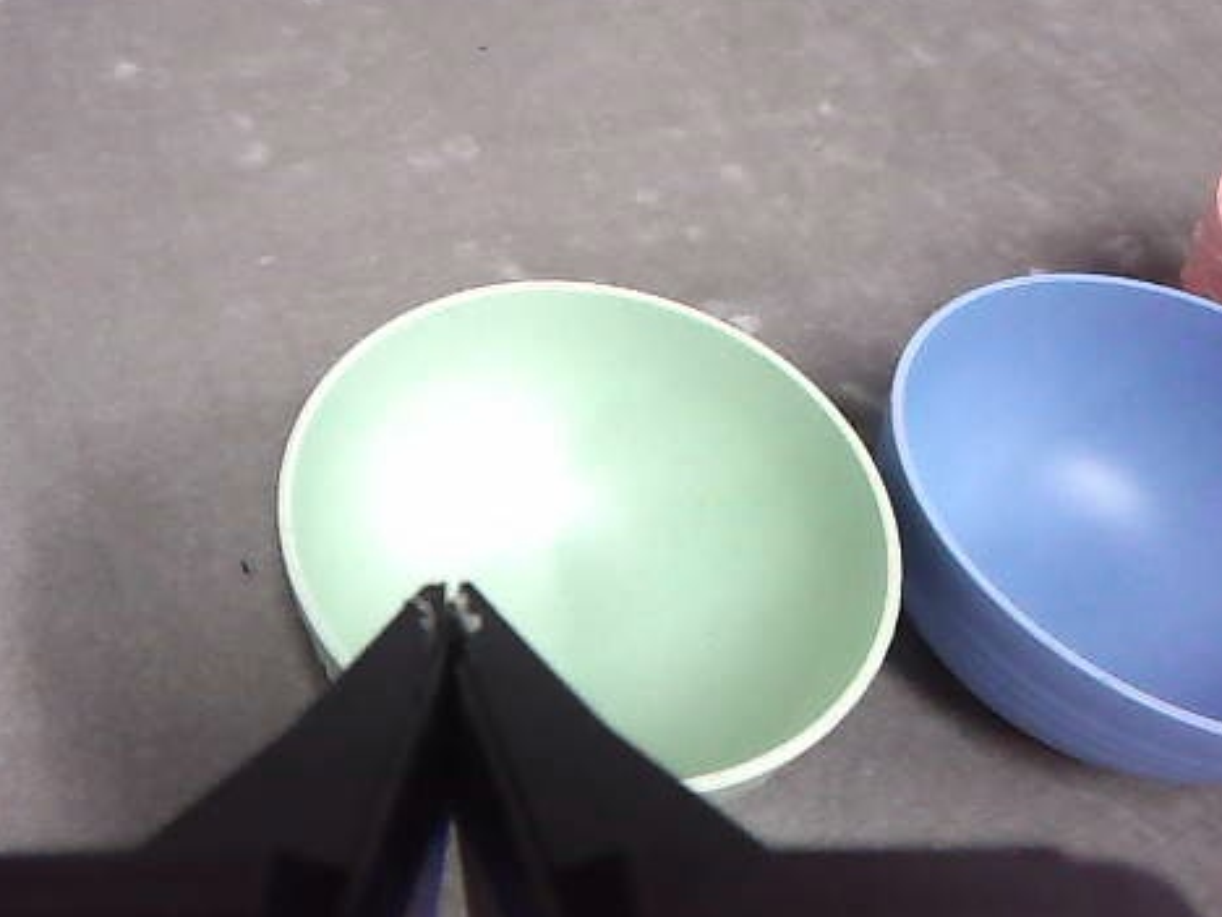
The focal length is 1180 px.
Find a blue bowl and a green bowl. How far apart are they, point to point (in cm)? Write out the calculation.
Blue bowl: pixel (1069, 453), depth ≈ 38.5 cm
Green bowl: pixel (594, 453), depth ≈ 36.3 cm
Gap across the image ≈ 15.6 cm
Depth gap = 38.5 − 36.3 = 2.2 cm
Distance = √(gap across the image² + depth gap²) = √(15.6² + 2.2²) = 15.8 cm
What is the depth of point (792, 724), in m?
0.26
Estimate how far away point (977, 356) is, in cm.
36.5
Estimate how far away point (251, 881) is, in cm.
5.5
